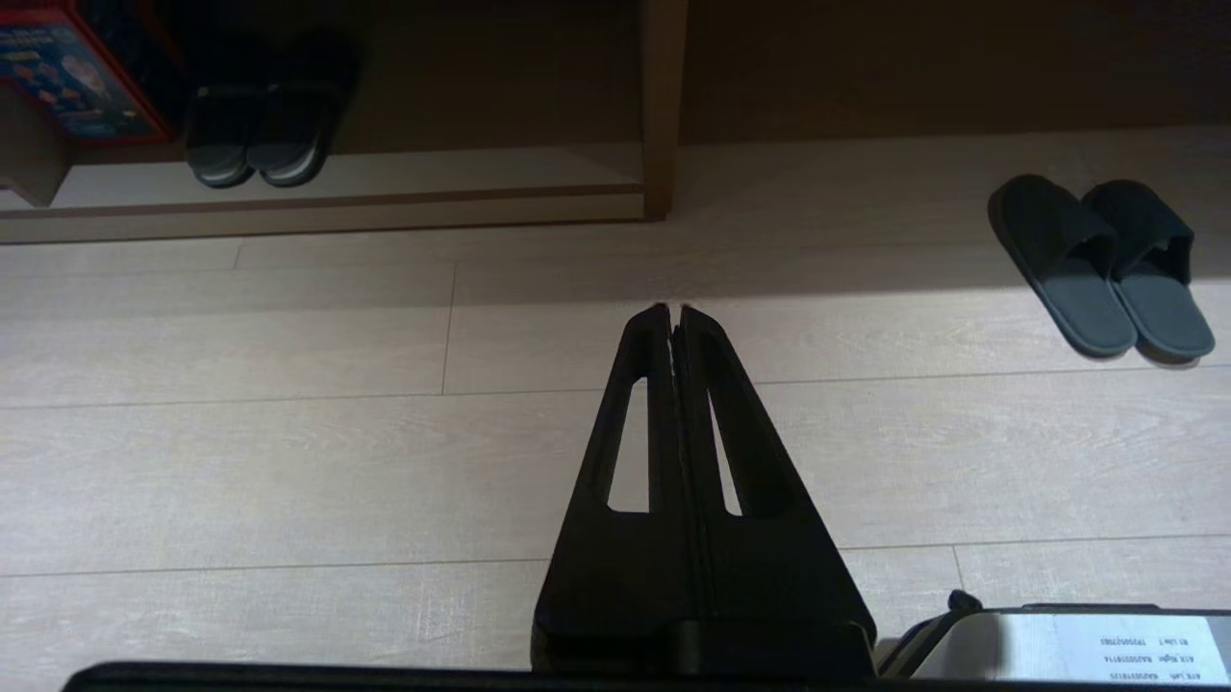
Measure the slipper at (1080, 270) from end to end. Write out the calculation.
Real span ~ 26.7 cm
Endpoints: (1017, 177), (1131, 346)
Span in pixels = sqrt((1131 - 1017)**2 + (346 - 177)**2) = 204 px
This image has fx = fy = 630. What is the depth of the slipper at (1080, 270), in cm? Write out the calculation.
Depth = focal length * real span / span in pixels = 630 * 26.7 / 204 = 82.5 cm
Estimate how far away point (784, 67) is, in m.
0.998
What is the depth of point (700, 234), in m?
0.861
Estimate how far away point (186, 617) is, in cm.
65.4
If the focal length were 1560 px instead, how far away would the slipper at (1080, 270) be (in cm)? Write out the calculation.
Depth = focal length * real span / span in pixels = 1560 * 26.7 / 204 = 204.2 cm
